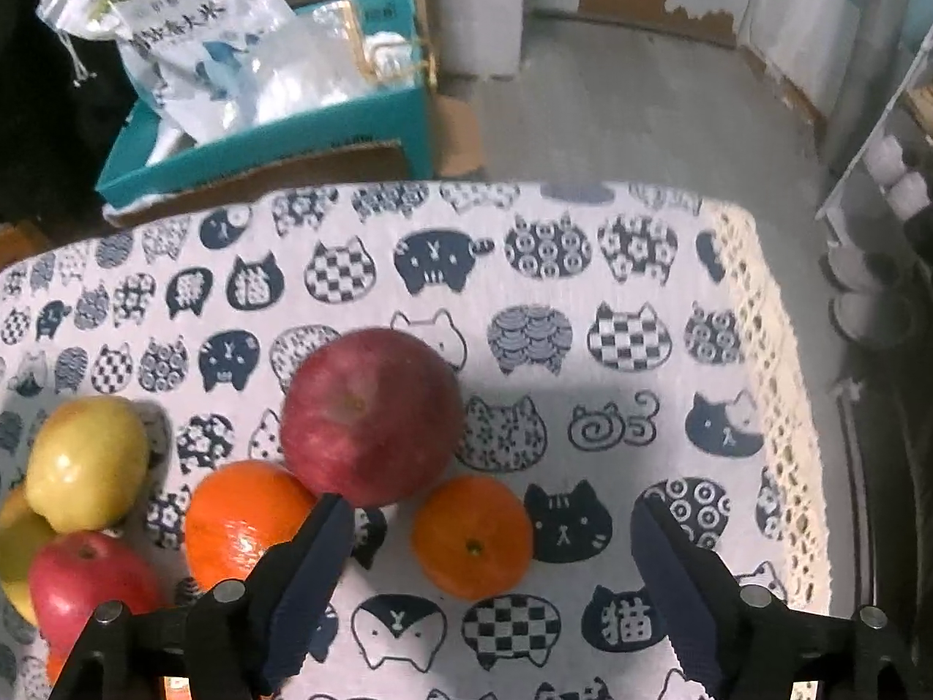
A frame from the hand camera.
If the teal box at pixel (x=391, y=113) stays put, does the red apple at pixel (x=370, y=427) need a nudge closer to the camera or farther from the camera to meet it? -> farther
The teal box at pixel (x=391, y=113) stays put; to reach it, must the small orange at pixel (x=472, y=529) move farther from the camera or closer to it? -> farther
Quick check: is the small orange at pixel (x=472, y=529) less than 0.7 in wide? -> no
Looking at the frame, which way is the small orange at pixel (x=472, y=529) from the teal box at pixel (x=391, y=113), up or down? -> down
